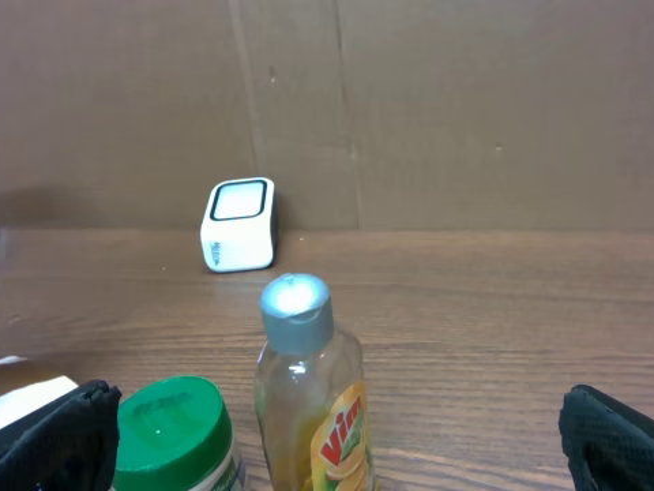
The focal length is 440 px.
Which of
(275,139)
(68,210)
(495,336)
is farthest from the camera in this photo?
(68,210)

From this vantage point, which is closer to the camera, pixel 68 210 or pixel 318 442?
pixel 318 442

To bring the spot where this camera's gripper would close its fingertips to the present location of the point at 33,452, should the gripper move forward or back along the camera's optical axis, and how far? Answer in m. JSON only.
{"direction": "back", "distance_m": 0.022}

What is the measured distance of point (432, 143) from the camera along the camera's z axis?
57.5 cm

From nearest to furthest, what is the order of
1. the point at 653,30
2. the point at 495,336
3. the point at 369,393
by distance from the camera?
the point at 369,393
the point at 495,336
the point at 653,30

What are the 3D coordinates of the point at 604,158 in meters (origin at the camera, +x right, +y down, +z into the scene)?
(0.339, -0.106, 0.519)

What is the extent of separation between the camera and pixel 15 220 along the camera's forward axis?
2.916 ft

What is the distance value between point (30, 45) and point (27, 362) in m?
0.538

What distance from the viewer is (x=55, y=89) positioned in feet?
2.370

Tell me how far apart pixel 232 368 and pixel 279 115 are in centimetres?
36.5

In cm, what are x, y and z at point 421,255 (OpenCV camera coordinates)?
(12.1, 1.3, 55.7)

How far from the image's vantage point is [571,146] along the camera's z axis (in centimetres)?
52.4

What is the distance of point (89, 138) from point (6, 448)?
0.786 m

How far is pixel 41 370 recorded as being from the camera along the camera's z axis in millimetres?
395

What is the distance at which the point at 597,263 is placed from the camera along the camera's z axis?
1.590ft

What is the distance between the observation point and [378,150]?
23.63 inches

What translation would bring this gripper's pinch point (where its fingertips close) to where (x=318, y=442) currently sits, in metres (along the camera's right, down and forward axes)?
(-0.009, 0.053, 0.102)

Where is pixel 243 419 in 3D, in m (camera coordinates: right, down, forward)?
(-0.065, 0.135, 0.347)

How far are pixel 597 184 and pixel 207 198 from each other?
561mm

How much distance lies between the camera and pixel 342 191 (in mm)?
642

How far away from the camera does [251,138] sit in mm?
650

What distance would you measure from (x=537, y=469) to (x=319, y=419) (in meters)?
0.171

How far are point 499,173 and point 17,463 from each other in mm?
578

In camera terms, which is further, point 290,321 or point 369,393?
point 369,393

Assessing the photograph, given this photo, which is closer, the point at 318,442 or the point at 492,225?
the point at 318,442

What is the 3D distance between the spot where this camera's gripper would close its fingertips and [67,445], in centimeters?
5.3

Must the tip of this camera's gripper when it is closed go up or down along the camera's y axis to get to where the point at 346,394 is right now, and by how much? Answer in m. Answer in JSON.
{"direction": "down", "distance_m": 0.033}
